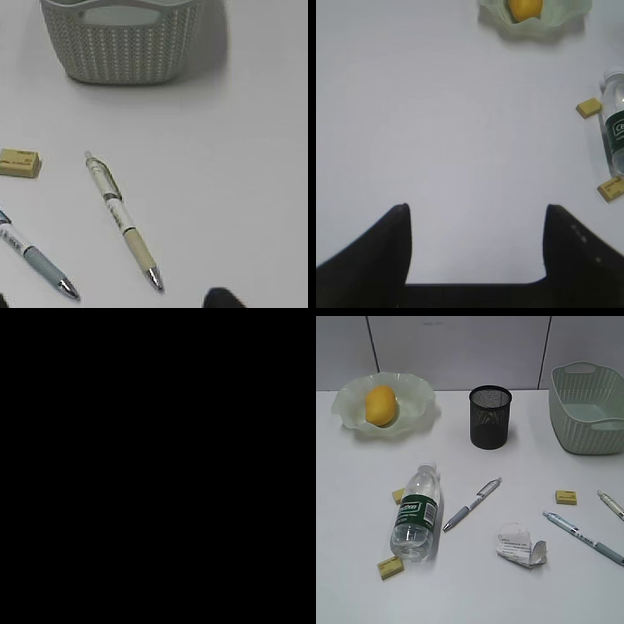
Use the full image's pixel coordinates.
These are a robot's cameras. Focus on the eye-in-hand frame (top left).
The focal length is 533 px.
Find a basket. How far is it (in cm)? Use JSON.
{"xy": [121, 28], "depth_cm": 45.0}
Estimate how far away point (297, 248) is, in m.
0.394
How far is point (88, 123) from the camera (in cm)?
48.6
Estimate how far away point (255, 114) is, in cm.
48.3
